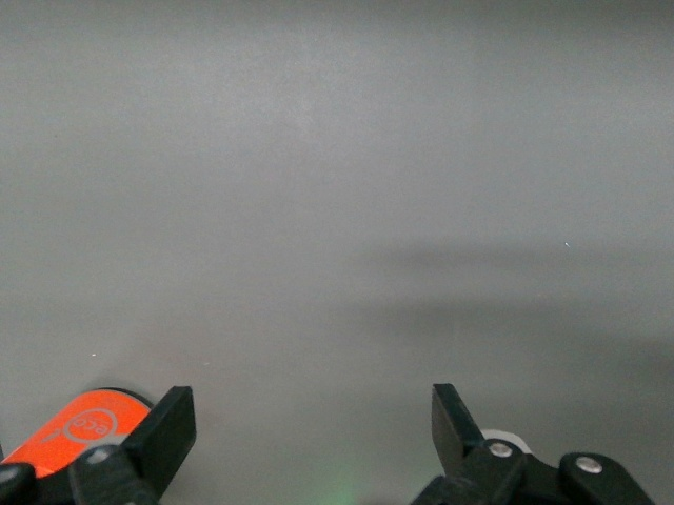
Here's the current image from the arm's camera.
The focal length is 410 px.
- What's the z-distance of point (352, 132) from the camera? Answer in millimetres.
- 528 mm
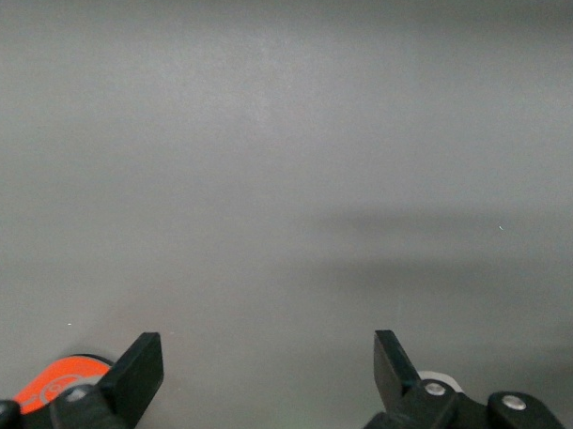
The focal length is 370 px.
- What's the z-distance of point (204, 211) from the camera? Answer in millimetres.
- 566 mm
